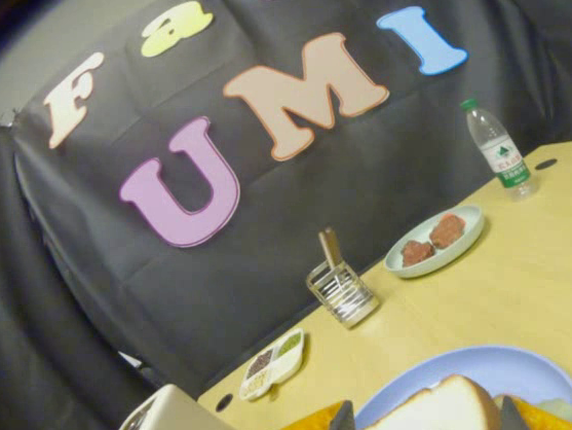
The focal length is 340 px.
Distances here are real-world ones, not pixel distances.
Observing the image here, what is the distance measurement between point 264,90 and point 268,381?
2.590ft

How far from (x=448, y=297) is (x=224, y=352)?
68.3cm

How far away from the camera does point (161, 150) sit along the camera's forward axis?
889 mm

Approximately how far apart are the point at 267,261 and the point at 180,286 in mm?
257

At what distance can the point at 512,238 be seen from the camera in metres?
0.389

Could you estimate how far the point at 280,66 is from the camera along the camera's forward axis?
881 mm

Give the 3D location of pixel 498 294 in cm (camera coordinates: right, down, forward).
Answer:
(22.8, 9.7, 30.2)

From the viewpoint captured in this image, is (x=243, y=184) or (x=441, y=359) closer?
(x=441, y=359)

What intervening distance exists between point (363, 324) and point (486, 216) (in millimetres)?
318

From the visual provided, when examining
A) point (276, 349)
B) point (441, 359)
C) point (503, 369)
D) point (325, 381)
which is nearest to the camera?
point (503, 369)

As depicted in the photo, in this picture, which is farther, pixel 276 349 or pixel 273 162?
pixel 273 162

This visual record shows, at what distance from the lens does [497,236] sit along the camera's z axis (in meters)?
0.432

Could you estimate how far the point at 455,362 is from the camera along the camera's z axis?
0.765 ft

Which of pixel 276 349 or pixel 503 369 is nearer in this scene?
pixel 503 369

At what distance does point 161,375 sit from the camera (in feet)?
2.782

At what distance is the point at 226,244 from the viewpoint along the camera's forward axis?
871mm

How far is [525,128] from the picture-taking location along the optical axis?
0.815m

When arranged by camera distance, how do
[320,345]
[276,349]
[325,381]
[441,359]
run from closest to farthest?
1. [441,359]
2. [325,381]
3. [320,345]
4. [276,349]

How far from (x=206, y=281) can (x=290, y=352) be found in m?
0.384

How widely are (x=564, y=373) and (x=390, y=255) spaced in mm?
514

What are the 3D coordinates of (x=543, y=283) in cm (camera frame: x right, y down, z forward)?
(25.4, 7.3, 25.7)

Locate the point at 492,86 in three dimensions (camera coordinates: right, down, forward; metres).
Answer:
(0.556, -0.482, 0.822)

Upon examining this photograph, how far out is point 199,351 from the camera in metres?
0.857
